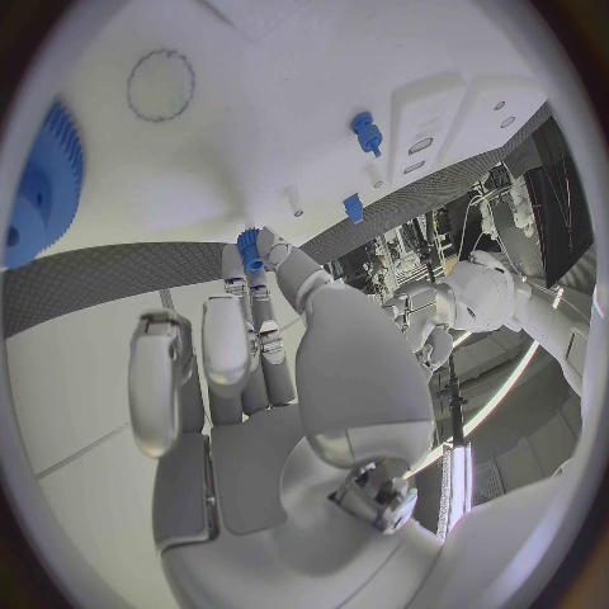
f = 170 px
> The point at (410, 144) from the point at (306, 222), distance, in millimeters? Roughly is fine. Use a full sentence.
The distance separating the point at (410, 144) and the point at (306, 222) is roughly 141 mm.
> Depth difference? the point at (396, 161) vs. the point at (410, 144). Report lengths in millimeters. Roughly is fine. Use a full sentence.
The additional distance from the camera to the point at (396, 161), beyond the point at (410, 144), is 22 mm.
> Depth estimate for the point at (287, 187), please. Report lengths in millimeters. Roughly is fine. Use a full sentence.
The point at (287, 187) lies at roughly 123 mm from the camera.
